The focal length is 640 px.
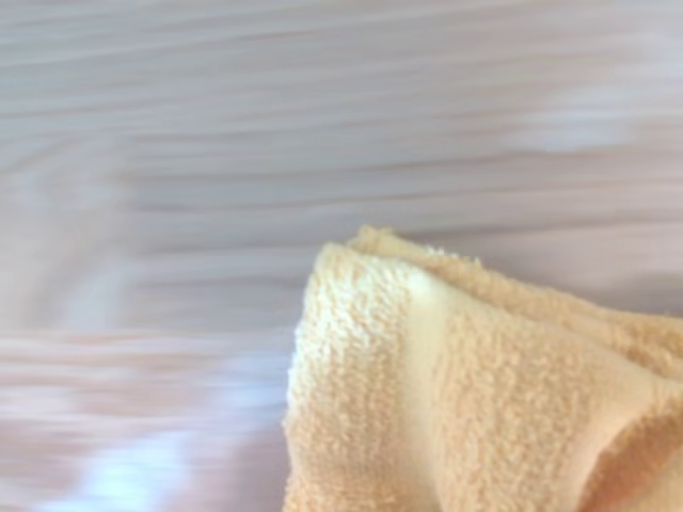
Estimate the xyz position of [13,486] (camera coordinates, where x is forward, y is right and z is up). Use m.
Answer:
(0.177, -0.093, -0.063)

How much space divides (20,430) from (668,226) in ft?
0.60

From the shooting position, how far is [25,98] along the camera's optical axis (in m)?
0.18

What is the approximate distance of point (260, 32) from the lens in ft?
0.59

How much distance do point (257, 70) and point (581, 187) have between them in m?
0.09

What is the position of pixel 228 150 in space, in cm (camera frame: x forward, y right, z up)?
(18.0, -3.4, 3.1)

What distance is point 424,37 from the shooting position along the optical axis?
177 mm

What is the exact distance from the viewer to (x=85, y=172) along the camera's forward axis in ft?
0.60

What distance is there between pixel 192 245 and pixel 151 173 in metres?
0.02

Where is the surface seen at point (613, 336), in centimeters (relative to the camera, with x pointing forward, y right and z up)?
(14.3, 5.8, -1.7)

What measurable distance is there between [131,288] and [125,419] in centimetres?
3.6

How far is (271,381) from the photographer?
174 millimetres

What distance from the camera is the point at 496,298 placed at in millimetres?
146

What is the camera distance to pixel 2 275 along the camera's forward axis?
7.15 inches

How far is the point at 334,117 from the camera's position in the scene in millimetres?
178

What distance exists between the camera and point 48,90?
183mm

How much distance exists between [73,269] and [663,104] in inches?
6.56

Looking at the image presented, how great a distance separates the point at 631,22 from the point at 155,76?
13.1 centimetres
